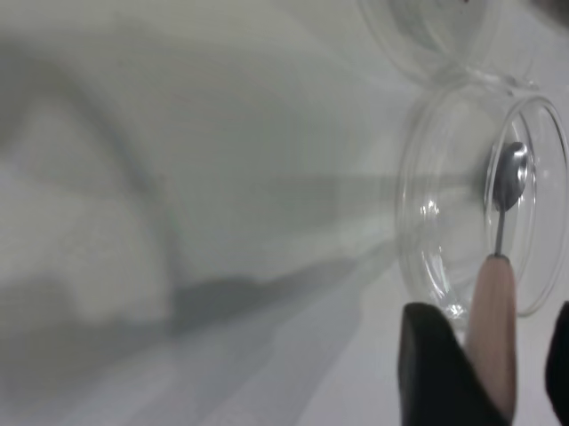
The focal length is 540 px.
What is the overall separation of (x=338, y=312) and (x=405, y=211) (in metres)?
0.043

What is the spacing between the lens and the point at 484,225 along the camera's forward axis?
0.701 ft

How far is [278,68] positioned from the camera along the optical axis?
134 mm

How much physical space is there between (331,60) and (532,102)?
0.426 ft

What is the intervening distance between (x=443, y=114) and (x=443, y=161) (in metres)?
0.016

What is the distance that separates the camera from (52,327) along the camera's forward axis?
0.098 meters

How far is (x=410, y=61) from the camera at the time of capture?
0.173 m

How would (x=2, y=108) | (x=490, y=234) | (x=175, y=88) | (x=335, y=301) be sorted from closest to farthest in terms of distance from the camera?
1. (x=2, y=108)
2. (x=175, y=88)
3. (x=335, y=301)
4. (x=490, y=234)

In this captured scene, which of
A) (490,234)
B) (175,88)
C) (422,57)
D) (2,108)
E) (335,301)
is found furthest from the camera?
(490,234)

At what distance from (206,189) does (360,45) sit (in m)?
0.067

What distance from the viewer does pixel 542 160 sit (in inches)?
9.80

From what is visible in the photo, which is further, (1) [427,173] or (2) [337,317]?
(1) [427,173]

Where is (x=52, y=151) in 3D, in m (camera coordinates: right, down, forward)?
(-0.042, -0.012, 0.096)

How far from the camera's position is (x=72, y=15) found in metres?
0.097

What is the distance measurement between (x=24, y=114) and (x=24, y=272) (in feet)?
0.088

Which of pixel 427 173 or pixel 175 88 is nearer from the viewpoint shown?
pixel 175 88

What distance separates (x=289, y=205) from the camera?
0.139 m

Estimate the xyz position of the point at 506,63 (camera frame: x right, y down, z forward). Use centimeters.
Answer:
(8.6, -6.2, 21.9)

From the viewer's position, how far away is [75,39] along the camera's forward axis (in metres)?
0.097

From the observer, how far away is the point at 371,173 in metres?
0.162

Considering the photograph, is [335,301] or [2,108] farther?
[335,301]

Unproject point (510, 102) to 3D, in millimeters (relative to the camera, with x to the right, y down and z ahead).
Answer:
(89, -48, 223)

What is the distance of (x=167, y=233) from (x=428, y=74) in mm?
110
